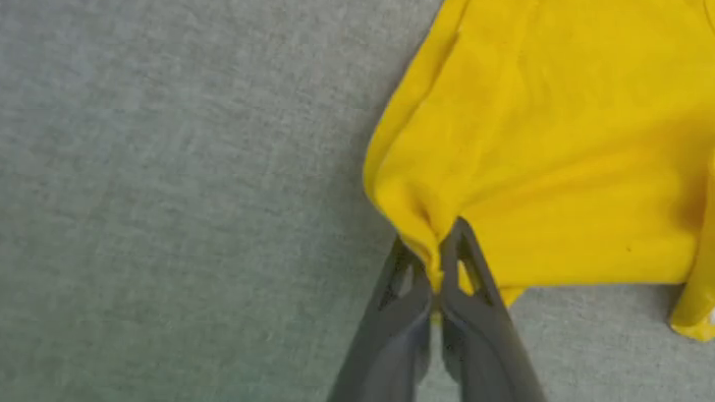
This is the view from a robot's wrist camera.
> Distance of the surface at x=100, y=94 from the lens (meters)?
around 0.105 metres
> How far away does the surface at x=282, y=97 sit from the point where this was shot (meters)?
around 0.117 metres
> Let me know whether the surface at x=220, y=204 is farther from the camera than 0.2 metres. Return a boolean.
false
